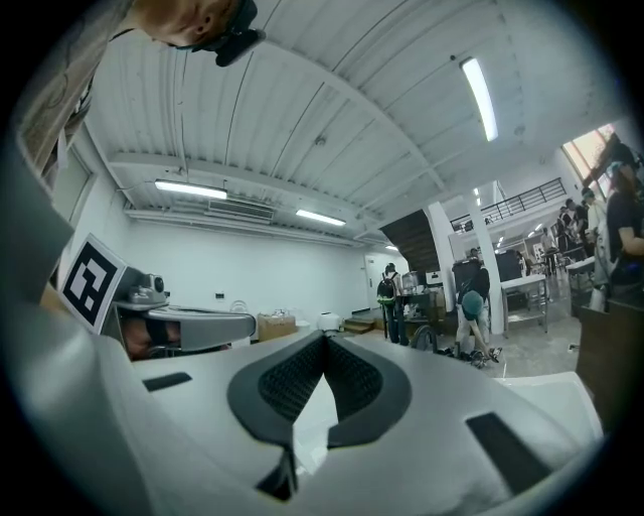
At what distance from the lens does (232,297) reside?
2969mm

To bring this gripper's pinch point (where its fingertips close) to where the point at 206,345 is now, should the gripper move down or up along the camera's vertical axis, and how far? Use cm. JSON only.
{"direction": "down", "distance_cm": 3.0}

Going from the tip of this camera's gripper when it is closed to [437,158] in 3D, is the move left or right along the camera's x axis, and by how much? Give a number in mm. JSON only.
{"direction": "right", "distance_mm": 1892}

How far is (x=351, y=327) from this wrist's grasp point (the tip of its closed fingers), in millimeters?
4117

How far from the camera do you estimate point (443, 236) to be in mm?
3148

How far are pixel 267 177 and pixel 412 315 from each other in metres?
3.842

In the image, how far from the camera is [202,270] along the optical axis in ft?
9.041

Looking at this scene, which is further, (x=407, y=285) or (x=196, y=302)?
(x=407, y=285)

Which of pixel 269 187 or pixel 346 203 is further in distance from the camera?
pixel 346 203

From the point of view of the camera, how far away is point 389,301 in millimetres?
2501

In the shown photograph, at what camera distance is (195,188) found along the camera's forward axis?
5.838 ft

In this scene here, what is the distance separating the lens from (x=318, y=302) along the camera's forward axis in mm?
4037

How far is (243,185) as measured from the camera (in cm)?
234.7

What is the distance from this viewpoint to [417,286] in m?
3.535

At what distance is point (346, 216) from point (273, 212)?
1.784 meters

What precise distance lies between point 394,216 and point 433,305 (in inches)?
85.33

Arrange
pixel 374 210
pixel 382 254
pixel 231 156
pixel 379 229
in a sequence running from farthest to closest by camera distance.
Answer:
pixel 382 254
pixel 379 229
pixel 374 210
pixel 231 156

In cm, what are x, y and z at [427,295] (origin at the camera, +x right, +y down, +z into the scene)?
(187.9, 68.8, 236.6)

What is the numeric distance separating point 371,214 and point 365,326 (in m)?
2.807

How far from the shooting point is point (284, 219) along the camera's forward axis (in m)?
3.665

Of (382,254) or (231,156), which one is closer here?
(231,156)

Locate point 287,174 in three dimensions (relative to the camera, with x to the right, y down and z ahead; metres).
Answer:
(-0.560, -1.326, 2.241)

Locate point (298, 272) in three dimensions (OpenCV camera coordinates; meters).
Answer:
(-0.623, 0.401, 3.942)

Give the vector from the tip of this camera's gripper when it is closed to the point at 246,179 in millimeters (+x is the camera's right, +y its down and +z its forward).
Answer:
(-1133, -1213, 1892)

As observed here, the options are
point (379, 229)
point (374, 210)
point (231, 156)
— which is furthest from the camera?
point (379, 229)

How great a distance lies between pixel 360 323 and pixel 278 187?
361.3 cm

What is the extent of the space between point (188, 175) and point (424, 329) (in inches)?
128.41
